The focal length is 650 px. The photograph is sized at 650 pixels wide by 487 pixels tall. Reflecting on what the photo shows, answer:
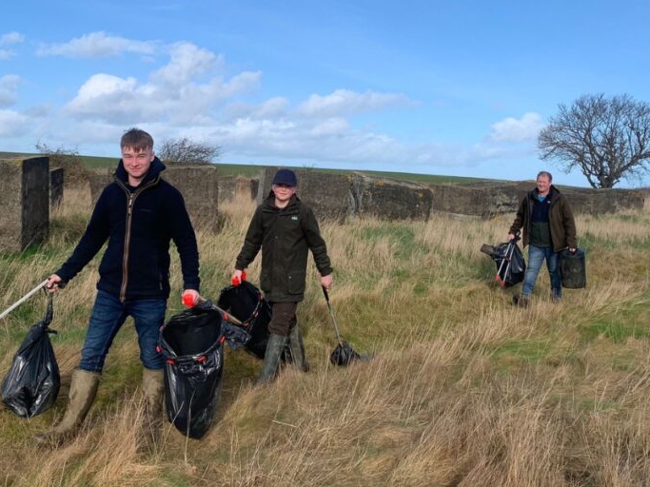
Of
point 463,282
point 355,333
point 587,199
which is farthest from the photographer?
point 587,199

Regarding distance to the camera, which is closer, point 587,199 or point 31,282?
point 31,282

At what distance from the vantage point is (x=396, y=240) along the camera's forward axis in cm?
1081

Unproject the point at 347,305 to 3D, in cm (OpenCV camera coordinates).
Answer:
(25, 69, 726)

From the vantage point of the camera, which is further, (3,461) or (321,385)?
(321,385)

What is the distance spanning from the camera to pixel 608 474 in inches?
130

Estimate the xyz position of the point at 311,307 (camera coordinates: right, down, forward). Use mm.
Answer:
(-142, 678, 6870)

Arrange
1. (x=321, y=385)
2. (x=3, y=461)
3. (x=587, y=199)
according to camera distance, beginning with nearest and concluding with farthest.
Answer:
(x=3, y=461), (x=321, y=385), (x=587, y=199)

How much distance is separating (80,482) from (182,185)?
6.95 metres

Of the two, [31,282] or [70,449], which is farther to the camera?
[31,282]

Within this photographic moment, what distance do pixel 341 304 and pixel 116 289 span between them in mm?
3672

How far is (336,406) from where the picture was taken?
4.21 meters

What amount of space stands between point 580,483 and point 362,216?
9.98 meters

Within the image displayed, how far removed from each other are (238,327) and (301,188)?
298 inches

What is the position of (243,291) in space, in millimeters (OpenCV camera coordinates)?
(-662, 388, 5242)

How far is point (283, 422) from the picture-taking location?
401 centimetres

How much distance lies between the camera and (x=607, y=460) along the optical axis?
339 cm

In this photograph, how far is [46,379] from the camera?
384cm

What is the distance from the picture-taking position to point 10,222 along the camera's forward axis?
767 centimetres

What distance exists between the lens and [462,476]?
136 inches

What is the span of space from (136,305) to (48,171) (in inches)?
226

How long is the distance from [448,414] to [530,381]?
109cm

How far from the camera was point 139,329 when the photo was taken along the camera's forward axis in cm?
396
